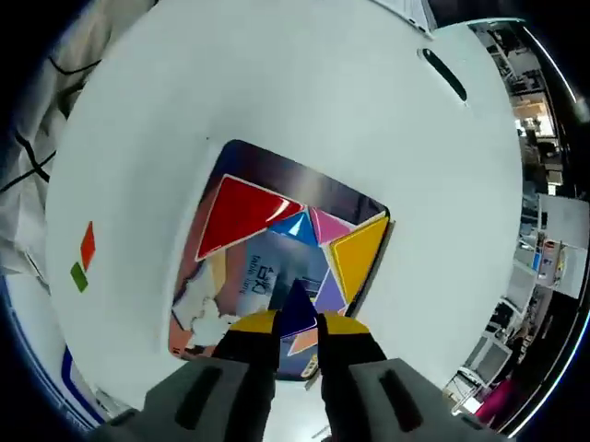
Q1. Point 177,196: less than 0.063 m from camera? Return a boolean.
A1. false

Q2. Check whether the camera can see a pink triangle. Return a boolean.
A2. true

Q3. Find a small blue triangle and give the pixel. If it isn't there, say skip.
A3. 297,226

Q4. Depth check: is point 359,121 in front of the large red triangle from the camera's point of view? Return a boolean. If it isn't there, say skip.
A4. false

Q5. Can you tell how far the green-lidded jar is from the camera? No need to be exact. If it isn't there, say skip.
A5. skip

